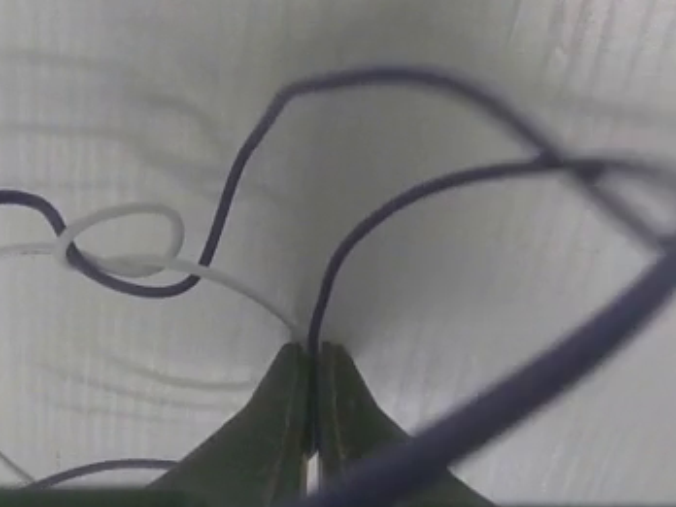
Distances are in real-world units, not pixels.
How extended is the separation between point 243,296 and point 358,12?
57 millimetres

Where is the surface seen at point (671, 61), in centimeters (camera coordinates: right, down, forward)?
(5.3, -3.0, 12.3)

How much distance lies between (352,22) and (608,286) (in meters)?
0.066

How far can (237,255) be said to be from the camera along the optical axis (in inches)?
5.69

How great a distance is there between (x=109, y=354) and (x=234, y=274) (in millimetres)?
35

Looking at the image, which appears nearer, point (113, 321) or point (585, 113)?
point (585, 113)

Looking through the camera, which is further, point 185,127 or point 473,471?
point 473,471

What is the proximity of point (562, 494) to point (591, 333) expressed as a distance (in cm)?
4.1

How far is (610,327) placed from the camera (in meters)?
0.144

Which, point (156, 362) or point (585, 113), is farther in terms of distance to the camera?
point (156, 362)

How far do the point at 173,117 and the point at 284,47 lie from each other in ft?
0.077

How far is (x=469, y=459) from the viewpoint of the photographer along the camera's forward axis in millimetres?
159

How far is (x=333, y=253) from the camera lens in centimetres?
14.2

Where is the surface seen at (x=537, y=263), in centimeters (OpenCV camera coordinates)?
(3.6, 0.2, 13.9)

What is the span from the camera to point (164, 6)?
126 mm

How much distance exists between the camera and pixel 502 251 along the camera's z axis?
139 millimetres

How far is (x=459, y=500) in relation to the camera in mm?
73

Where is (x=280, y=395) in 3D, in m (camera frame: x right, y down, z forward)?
(-0.009, 0.022, 0.114)

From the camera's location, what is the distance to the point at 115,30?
12.8 centimetres

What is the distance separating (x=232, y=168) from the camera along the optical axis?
0.449ft
